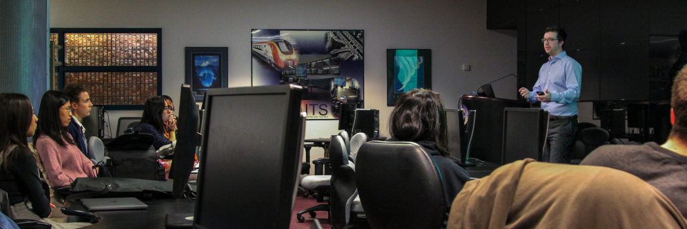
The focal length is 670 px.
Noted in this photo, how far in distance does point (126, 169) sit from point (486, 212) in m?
3.86

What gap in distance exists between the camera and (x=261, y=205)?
54.6 inches

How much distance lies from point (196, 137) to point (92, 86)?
729 cm

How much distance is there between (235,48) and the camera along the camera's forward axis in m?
9.22

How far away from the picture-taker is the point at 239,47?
9.23 m

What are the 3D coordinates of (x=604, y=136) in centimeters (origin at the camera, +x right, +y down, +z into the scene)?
(249, 21, 638)

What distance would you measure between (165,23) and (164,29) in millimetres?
87

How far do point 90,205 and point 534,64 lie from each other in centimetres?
654

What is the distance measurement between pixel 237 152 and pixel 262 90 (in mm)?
166

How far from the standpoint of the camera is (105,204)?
8.71 ft

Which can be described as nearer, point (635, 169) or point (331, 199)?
point (635, 169)

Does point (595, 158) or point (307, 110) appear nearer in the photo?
point (595, 158)

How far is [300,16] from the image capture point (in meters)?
9.32

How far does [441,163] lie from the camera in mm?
2633

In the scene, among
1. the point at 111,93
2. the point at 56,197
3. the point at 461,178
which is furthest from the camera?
the point at 111,93

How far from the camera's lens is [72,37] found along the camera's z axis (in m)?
8.94

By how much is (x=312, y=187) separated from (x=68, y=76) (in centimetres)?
480

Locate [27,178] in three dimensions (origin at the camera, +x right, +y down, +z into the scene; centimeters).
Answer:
(-133, 27, 282)

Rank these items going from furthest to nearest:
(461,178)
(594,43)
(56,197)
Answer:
1. (594,43)
2. (56,197)
3. (461,178)

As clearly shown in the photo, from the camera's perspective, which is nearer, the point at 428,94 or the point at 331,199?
the point at 428,94

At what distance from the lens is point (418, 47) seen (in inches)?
375

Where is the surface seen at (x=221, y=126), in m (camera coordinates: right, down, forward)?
(-0.30, 0.03, 1.61)

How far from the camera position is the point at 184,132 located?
6.98 feet
